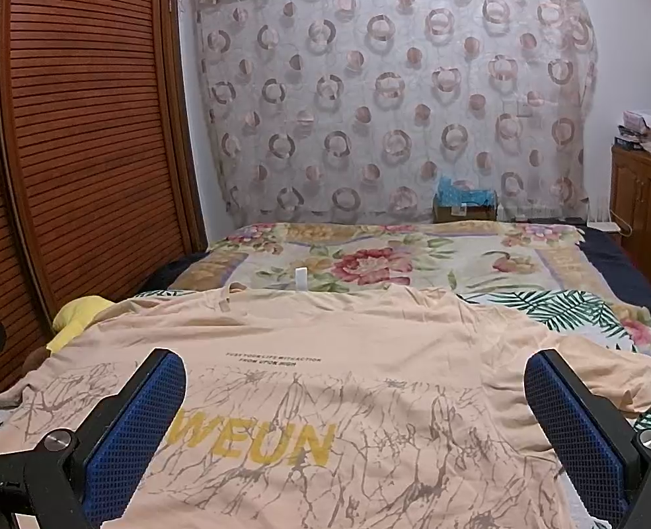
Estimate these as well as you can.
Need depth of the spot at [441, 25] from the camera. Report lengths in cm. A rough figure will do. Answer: Roughly 176 cm
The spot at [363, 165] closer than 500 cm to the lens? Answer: Yes
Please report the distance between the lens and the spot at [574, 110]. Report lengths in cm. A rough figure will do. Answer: Roughly 171 cm
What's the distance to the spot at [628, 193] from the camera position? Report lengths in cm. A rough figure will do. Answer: Roughly 164 cm
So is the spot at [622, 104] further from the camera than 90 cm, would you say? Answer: Yes
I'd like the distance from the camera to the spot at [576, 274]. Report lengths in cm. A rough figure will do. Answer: Roughly 103 cm
